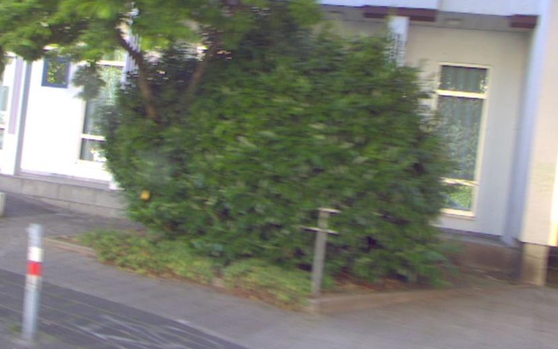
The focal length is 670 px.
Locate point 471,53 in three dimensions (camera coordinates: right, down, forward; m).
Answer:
(3.51, -2.13, 12.49)

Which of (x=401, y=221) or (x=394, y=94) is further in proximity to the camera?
(x=401, y=221)

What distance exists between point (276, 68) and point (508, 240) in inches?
240

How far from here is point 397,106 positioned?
7.44m

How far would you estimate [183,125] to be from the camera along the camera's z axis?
8238mm

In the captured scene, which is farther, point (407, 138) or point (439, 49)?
point (439, 49)

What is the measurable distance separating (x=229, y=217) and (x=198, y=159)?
82 centimetres

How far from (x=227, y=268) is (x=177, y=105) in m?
2.27

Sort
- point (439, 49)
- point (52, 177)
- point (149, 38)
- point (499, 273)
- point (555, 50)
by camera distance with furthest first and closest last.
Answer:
point (52, 177), point (439, 49), point (499, 273), point (555, 50), point (149, 38)

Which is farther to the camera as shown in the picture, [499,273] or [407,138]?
[499,273]

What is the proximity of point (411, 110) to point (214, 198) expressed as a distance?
2.43 m

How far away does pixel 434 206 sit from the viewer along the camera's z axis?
7730 mm

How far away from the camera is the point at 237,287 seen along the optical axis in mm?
7362

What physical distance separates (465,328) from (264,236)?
7.91ft

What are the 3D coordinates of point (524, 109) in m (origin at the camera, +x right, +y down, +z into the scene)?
(4.17, -1.07, 11.65)

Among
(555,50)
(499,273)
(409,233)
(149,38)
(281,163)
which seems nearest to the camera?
(149,38)

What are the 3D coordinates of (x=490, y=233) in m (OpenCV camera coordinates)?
(3.83, 1.04, 12.40)

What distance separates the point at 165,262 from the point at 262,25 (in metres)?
3.09

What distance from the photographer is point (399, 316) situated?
7.32m

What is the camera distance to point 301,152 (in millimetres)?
7001

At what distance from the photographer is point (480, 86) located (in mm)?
12670

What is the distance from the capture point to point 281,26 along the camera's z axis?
7.79 meters

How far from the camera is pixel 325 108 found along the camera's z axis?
7239mm
